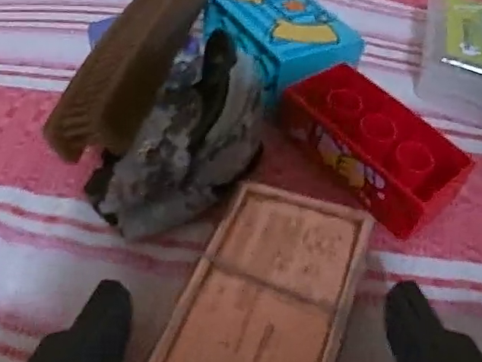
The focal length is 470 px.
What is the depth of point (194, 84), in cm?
14.0
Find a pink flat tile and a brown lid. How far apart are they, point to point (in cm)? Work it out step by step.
Pink flat tile: pixel (263, 320), depth ≈ 10.8 cm
Brown lid: pixel (126, 61), depth ≈ 13.3 cm
Difference across the image ≈ 8.0 cm
Depth difference = 13.3 − 10.8 = 2.5 cm
Distance = √(difference across the image² + depth difference²) = √(8.0² + 2.5²) = 8.4 cm
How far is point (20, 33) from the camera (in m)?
0.216
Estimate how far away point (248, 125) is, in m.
0.137
